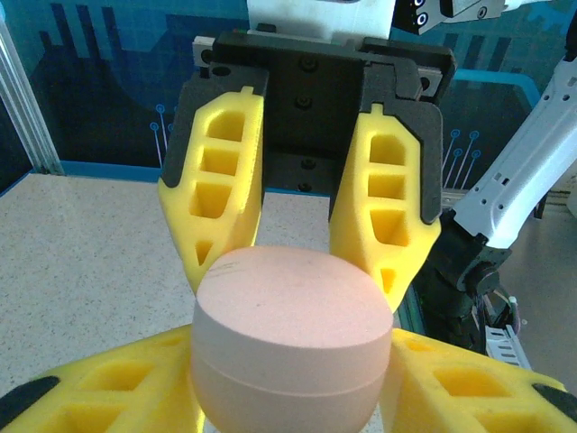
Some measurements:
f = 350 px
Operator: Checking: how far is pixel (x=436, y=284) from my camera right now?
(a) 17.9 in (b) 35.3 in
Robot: a
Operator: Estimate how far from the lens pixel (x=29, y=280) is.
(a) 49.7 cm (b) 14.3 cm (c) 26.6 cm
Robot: a
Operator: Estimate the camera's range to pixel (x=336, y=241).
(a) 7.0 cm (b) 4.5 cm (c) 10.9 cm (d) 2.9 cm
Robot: c
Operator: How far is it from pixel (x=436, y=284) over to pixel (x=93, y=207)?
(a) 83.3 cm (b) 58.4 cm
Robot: b
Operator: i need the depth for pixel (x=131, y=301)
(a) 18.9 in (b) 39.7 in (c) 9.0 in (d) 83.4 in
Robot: a
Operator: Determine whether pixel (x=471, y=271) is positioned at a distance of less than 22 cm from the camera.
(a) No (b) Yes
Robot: a
